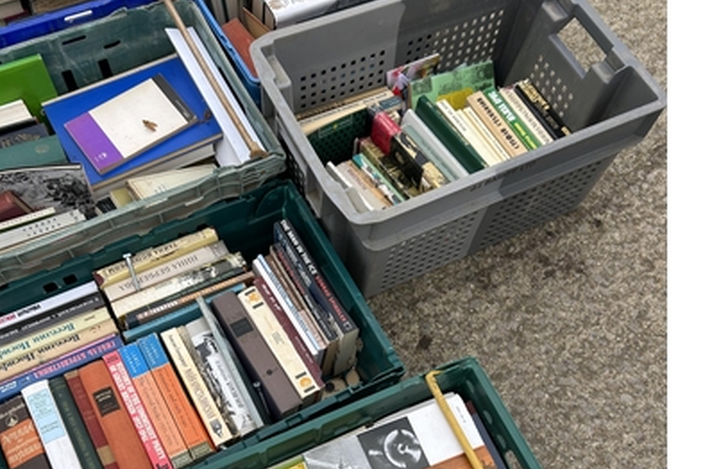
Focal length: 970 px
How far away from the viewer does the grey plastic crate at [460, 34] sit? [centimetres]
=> Roughly 156.0 cm.
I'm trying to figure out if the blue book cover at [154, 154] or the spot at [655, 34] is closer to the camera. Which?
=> The blue book cover at [154, 154] is closer to the camera.
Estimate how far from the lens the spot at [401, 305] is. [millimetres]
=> Maybe 1605 mm.
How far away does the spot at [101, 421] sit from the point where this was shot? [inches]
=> That's 50.9 in.
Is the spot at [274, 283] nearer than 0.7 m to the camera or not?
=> No.
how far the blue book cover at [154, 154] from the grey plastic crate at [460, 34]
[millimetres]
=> 529 mm
